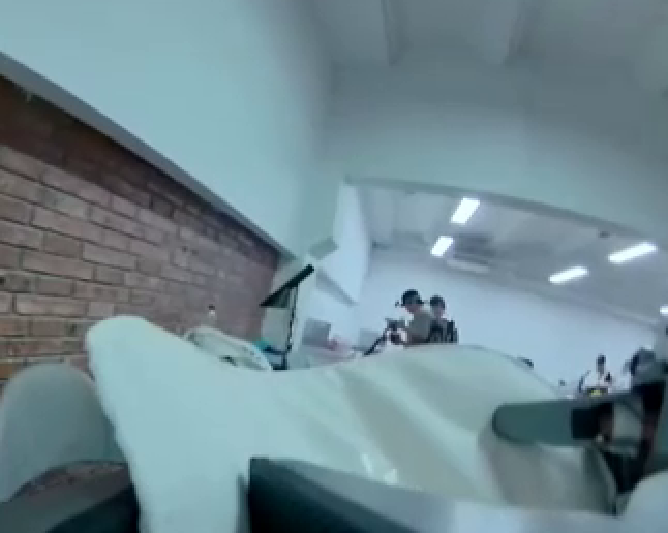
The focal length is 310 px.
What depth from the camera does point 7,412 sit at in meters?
0.33

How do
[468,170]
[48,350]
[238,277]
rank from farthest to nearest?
[468,170], [238,277], [48,350]

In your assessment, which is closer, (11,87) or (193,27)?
(11,87)

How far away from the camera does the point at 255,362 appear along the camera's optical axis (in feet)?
3.34

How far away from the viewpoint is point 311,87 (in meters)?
2.10

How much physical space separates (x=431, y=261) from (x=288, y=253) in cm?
428.4

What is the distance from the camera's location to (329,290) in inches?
151.20

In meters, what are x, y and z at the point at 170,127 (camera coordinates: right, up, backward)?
(-0.461, 0.447, -0.833)

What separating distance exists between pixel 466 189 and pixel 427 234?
382.4cm

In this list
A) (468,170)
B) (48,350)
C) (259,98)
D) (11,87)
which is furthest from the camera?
(468,170)

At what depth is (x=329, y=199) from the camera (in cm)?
238.9

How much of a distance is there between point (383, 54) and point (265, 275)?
6.601 feet

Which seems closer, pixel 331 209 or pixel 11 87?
pixel 11 87

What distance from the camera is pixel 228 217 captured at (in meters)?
1.52

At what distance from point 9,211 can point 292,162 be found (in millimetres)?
1623

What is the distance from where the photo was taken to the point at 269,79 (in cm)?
146.7

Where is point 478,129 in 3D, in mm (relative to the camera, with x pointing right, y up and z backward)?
(1098, 1002, -2336)

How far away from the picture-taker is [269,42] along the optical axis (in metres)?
1.42

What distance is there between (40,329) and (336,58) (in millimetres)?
2917

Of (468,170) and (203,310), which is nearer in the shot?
(203,310)

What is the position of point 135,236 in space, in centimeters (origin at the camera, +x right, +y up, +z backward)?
(-65.0, 12.2, -90.4)

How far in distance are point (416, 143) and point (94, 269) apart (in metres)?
2.29

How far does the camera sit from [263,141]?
4.877ft
